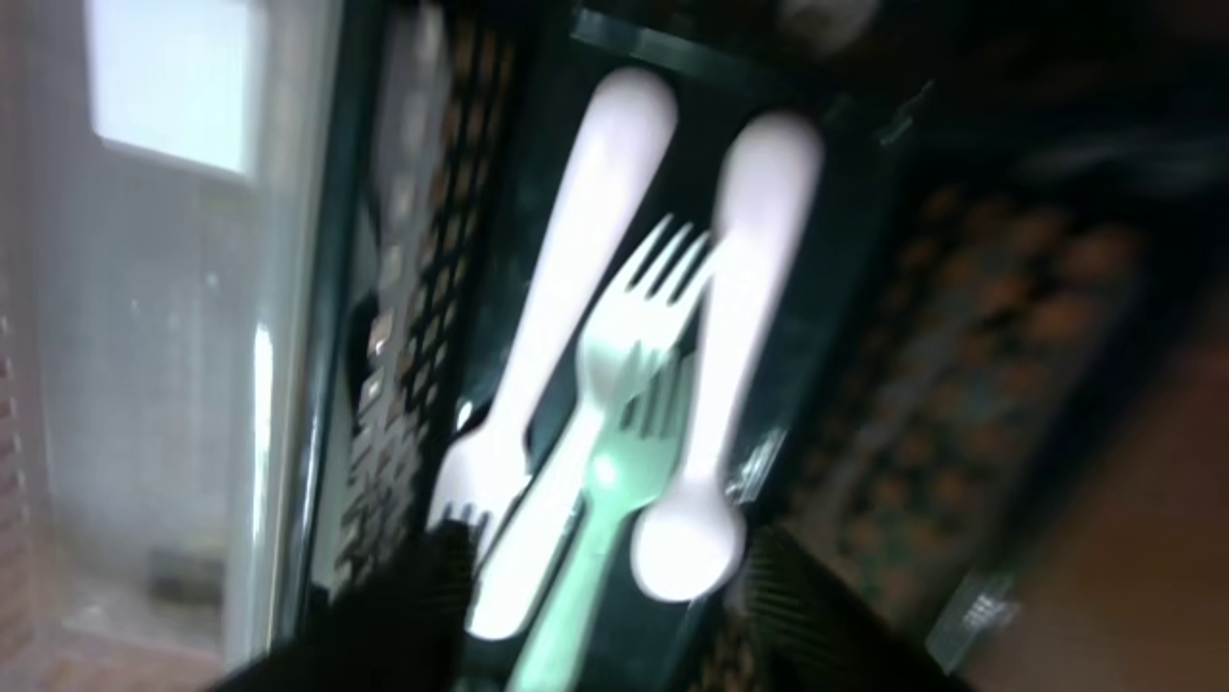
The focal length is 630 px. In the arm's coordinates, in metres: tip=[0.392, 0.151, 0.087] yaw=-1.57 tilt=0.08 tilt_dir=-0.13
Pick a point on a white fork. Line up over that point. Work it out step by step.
White fork: at (638, 320)
Where the gripper would land: (606, 358)
Offset right in the image ≈ 0.008 m
Offset up in the image ≈ 0.011 m
Image right, in the arm's axes = (cos(yaw), sin(yaw)) = (cos(-1.57), sin(-1.57)) = (0.001, -1.000)
Image up, in the arm's axes = (-sin(yaw), cos(yaw)) = (1.000, 0.001)
Move = offset right · image right + offset up · image up = 0.008 · (0.001, -1.000) + 0.011 · (1.000, 0.001) = (0.011, -0.008) m
Goal = tip + move = (0.392, 0.151) + (0.011, -0.008) = (0.403, 0.143) m
Length of the move = √(0.011² + (-0.008)²) = 0.014 m
Lined up to begin with (within 0.02 m)? 0.014 < 0.02, so yes
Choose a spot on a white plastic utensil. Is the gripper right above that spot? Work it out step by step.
White plastic utensil: at (688, 529)
Where the gripper would land: (606, 358)
Offset right in the image ≈ 0.026 m
Offset up in the image ≈ -0.059 m
Image right, in the arm's axes = (cos(yaw), sin(yaw)) = (cos(-1.57), sin(-1.57)) = (0.001, -1.000)
Image up, in the arm's axes = (-sin(yaw), cos(yaw)) = (1.000, 0.001)
Move = offset right · image right + offset up · image up = 0.026 · (0.001, -1.000) + (-0.059) · (1.000, 0.001) = (-0.059, -0.026) m
Goal = tip + move = (0.392, 0.151) + (-0.059, -0.026) = (0.333, 0.125) m
Length of the move = √((-0.059)² + (-0.026)²) = 0.064 m
Lined up (within 0.02 m)? 0.064 ≥ 0.02, so no
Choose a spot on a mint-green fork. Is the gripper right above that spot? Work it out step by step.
Mint-green fork: at (628, 469)
Where the gripper would land: (606, 358)
Offset right in the image ≈ 0.006 m
Offset up in the image ≈ -0.036 m
Image right, in the arm's axes = (cos(yaw), sin(yaw)) = (cos(-1.57), sin(-1.57)) = (0.001, -1.000)
Image up, in the arm's axes = (-sin(yaw), cos(yaw)) = (1.000, 0.001)
Move = offset right · image right + offset up · image up = 0.006 · (0.001, -1.000) + (-0.036) · (1.000, 0.001) = (-0.036, -0.006) m
Goal = tip + move = (0.392, 0.151) + (-0.036, -0.006) = (0.356, 0.145) m
Length of the move = √((-0.036)² + (-0.006)²) = 0.036 m
Lined up (within 0.02 m)? 0.036 ≥ 0.02, so no
